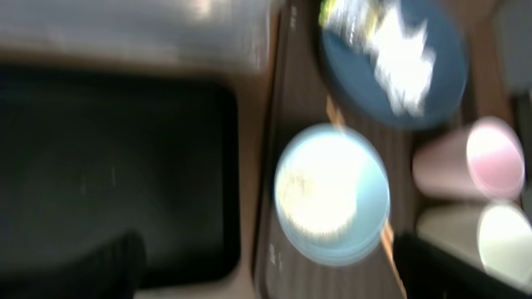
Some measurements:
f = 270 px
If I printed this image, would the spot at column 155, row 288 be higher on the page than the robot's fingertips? No.
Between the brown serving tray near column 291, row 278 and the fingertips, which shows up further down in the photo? In the photo, the brown serving tray near column 291, row 278 appears further down.
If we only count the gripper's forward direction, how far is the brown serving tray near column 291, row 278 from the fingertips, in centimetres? 11.6 centimetres.
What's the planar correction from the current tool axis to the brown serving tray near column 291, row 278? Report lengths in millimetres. The gripper should go 24 millimetres right and 164 millimetres down.
